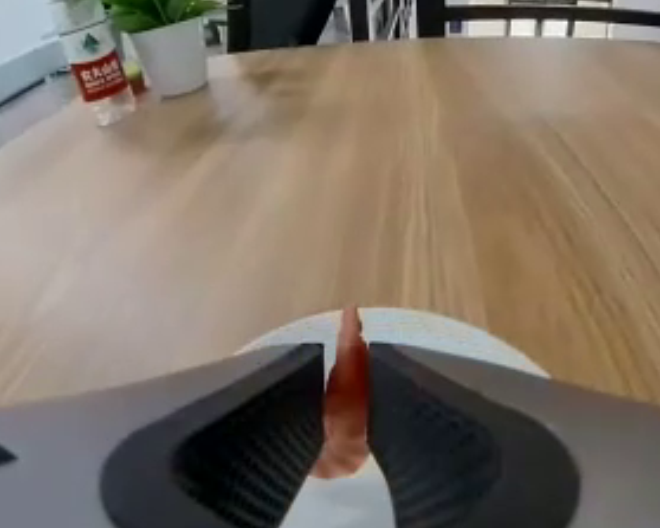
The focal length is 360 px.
From this vantage point, how far off is the spot at pixel (559, 169) in centimetres? Tell me briefly.
Answer: Around 22.7 centimeters.
From this vantage point, how far off is the spot at pixel (481, 192) in centimetres? Tell me briefly.
Answer: Around 22.3 centimeters.
From this vantage point, how far off is the spot at pixel (34, 214) in centimetres? Tell me briefly.
Answer: Around 27.8 centimeters.
From this vantage point, how far off is the spot at pixel (31, 282) in centimetres? Tell me briefly.
Answer: Around 21.6 centimeters.
